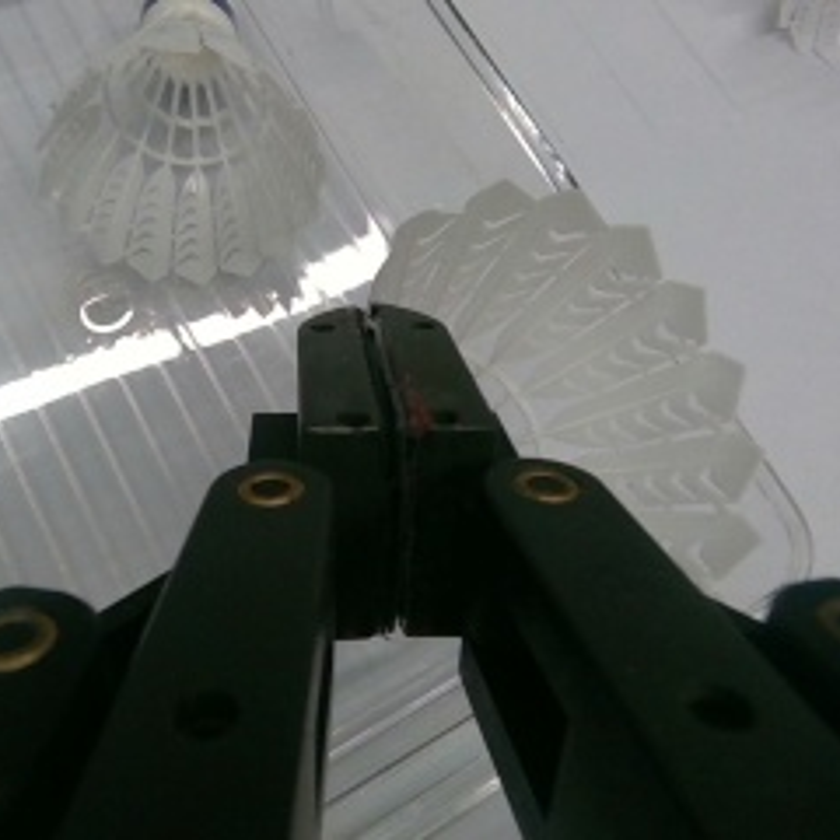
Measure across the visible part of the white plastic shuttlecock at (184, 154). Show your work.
Actual span ≈ 6.1 cm
Opposite edges: (98, 68), (279, 249)
Apparent span = √((279 − 98)² + (249 − 68)²) = 256 px
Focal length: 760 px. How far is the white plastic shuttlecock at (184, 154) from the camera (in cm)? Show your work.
Depth = focal length × actual span ÷ apparent span = 760 × 6.1 ÷ 256 = 18.1 cm
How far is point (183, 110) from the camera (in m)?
0.202
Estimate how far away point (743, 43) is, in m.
0.248
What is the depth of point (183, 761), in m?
0.049
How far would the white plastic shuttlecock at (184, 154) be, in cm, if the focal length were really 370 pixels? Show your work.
Depth = focal length × actual span ÷ apparent span = 370 × 6.1 ÷ 256 = 8.8 cm
